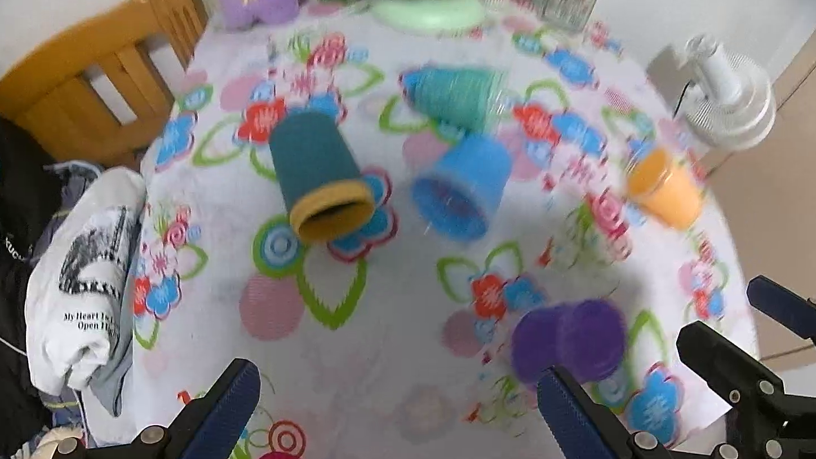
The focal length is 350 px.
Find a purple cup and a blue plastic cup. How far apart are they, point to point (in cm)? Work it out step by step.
Purple cup: pixel (591, 343), depth ≈ 18.7 cm
Blue plastic cup: pixel (472, 164), depth ≈ 24.4 cm
Difference in the image plane ≈ 13.8 cm
Depth difference = 24.4 − 18.7 = 5.7 cm
Total distance = √(difference in the image plane² + depth difference²) = √(13.8² + 5.7²) = 14.9 cm
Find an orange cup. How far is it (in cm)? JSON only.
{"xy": [663, 187], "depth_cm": 25.8}
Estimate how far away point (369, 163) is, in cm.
31.8
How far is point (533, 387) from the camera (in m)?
0.253
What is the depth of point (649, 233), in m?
0.303
